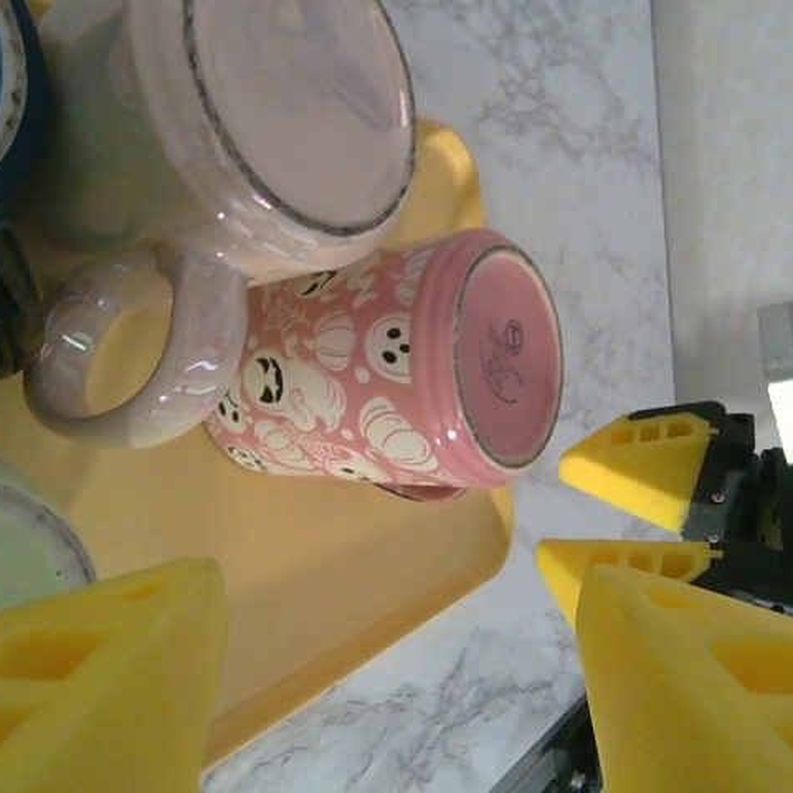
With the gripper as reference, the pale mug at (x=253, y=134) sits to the left.
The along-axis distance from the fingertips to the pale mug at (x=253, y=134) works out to 0.074 m.
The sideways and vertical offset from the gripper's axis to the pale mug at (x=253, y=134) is 0.032 m left and 0.054 m up.
